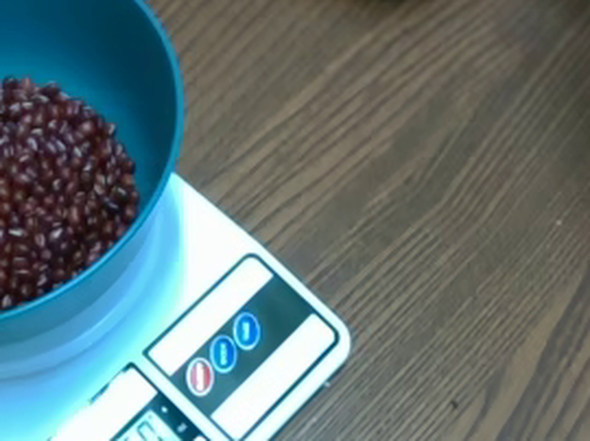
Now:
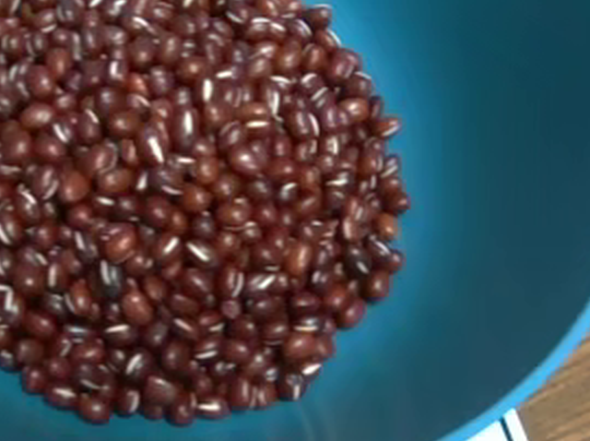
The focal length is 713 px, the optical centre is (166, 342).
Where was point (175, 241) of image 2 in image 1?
[1, 232]
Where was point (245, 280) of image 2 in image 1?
[46, 236]
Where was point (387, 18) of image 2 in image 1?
[83, 73]
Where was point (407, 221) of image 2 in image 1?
[137, 173]
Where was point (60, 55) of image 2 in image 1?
out of view
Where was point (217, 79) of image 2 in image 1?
out of view
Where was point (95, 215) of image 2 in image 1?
out of view
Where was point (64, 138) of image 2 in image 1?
out of view
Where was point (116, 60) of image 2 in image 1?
out of view
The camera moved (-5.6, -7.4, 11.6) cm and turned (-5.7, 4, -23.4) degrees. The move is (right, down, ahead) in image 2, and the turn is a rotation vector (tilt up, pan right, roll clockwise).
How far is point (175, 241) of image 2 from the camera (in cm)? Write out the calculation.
Match in image 1: (1, 232)
Lens distortion: small
Without the rotation = (1, 232) rotated by (5.7, -4, 23.4) degrees = (19, 88)
Parallax in x = 19 - 175 = -156 px
Pixels from centre = 19 - 166 = -147 px
Depth = (focal length * move right - pixels from centre * move ahead) / parallax = (713 * (-5.6) - (-147) * 11.6) / (-156) = (-3992.8 - (-1705.2)) / (-156) = -2287.6 / (-156) = 14.7 cm
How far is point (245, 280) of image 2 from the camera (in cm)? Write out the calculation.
Match in image 1: (46, 236)
Lens distortion: small
Without the rotation = (46, 236) rotated by (5.7, -4, 23.4) degrees = (61, 111)
Parallax in x = 61 - 245 = -184 px
Pixels from centre = 61 - 166 = -105 px
Depth = (focal length * move right - pixels from centre * move ahead) / parallax = (713 * (-5.6) - (-105) * 11.6) / (-184) = (-3992.8 - (-1218)) / (-184) = -2774.8 / (-184) = 15.1 cm
